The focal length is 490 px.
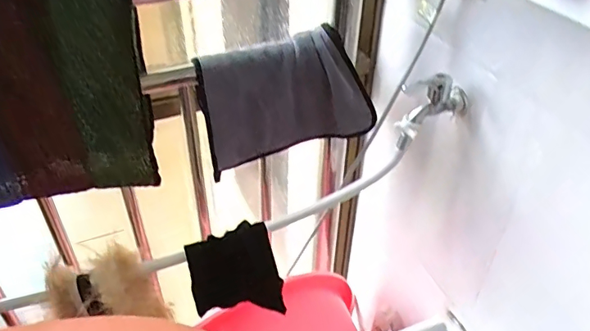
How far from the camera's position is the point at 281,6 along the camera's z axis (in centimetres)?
69.2

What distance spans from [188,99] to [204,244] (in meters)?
0.220

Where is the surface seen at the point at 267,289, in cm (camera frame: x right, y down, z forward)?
(-4.2, 19.0, 74.8)

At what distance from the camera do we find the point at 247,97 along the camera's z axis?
0.746 metres

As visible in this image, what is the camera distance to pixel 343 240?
1089 millimetres

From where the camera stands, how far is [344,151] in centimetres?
84.8

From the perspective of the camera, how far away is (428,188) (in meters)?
0.984

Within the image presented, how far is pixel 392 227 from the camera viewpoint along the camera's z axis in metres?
1.046

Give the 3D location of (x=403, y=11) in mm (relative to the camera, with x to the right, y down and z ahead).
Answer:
(182, -259, 820)

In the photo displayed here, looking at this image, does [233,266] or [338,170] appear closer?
[233,266]

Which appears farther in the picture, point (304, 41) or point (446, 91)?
point (304, 41)

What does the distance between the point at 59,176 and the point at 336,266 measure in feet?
2.104

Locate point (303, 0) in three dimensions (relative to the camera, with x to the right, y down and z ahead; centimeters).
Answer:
(1.2, -23.5, 69.6)

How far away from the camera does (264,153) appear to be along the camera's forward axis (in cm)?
77.8

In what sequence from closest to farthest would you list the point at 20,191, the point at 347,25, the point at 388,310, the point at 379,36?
the point at 20,191, the point at 347,25, the point at 379,36, the point at 388,310

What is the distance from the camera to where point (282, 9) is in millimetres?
698

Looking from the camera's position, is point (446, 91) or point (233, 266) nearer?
point (446, 91)

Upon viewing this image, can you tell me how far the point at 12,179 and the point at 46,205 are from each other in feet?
0.193

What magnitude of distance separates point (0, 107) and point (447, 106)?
1.810 ft

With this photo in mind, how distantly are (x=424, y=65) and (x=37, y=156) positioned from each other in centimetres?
52.0

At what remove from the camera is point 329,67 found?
0.740 metres

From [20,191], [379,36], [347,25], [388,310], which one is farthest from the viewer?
[388,310]

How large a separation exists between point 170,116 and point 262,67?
0.179 metres
